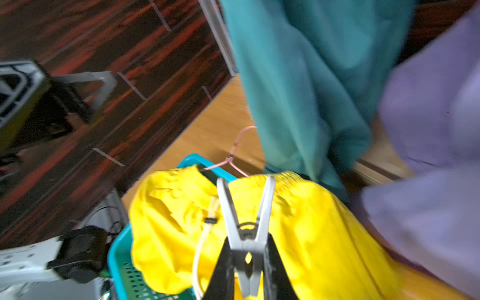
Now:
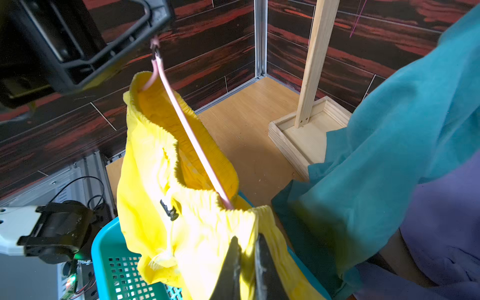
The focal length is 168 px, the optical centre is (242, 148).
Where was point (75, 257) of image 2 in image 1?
[102, 274]
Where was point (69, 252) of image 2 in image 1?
[91, 267]
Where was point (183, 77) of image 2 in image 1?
[165, 100]
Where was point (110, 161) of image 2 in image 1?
[125, 193]
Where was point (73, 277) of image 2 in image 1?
[107, 293]
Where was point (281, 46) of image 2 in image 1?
hidden
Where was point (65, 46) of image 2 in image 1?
moved
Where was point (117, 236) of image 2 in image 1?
[130, 244]
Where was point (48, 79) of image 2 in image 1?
moved
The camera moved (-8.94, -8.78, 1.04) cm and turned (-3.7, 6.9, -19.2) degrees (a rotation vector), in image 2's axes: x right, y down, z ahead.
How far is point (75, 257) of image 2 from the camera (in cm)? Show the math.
Same point in image 1: (102, 274)
Lens distortion: small, but non-square pixels can throw off triangulation
Depth by eye ≈ 34.0 cm
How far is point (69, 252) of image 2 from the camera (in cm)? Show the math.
Same point in image 1: (91, 267)
Lens distortion: small, but non-square pixels can throw off triangulation
Depth by eye ≈ 30.6 cm
